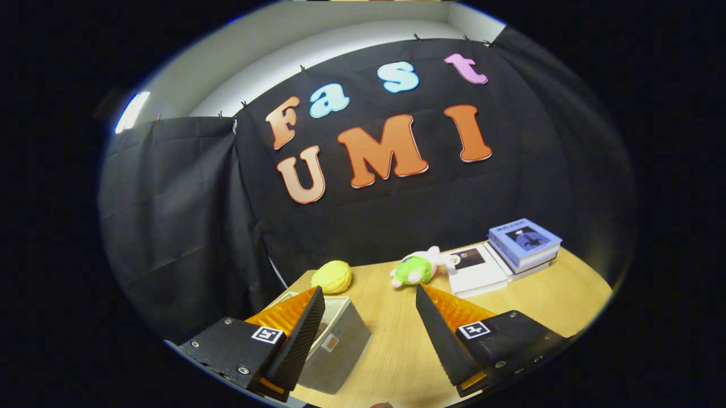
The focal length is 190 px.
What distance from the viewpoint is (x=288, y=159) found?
92.0 cm

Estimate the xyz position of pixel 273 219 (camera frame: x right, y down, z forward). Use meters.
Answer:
(-0.577, 0.052, 1.036)

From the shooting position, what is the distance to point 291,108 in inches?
33.59

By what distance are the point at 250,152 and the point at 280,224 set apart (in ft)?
1.963

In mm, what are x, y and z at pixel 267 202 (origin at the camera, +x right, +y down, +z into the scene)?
(-617, -67, 1023)

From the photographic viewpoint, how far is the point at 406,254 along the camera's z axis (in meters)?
0.847

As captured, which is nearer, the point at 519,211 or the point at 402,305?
the point at 402,305

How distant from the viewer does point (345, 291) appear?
0.609 metres

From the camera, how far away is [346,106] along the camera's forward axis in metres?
0.771

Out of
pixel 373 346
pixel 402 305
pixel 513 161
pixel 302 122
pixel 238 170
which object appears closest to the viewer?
pixel 373 346

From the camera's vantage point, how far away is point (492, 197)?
68.2 centimetres

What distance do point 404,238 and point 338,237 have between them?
0.332 metres

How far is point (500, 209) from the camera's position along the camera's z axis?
2.229ft

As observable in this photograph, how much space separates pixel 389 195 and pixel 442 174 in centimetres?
25.7

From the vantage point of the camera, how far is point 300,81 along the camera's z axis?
80.1 centimetres

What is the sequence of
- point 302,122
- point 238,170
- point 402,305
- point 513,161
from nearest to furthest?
point 402,305 < point 513,161 < point 302,122 < point 238,170

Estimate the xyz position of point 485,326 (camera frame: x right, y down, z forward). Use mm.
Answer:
(60, 67, 62)

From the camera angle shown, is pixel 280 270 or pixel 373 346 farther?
pixel 280 270

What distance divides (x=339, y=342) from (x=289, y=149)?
39.77 inches

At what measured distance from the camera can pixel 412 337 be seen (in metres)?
0.314

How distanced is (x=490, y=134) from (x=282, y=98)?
45.98 inches

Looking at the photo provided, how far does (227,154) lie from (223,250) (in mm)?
708

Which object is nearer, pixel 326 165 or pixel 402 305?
pixel 402 305
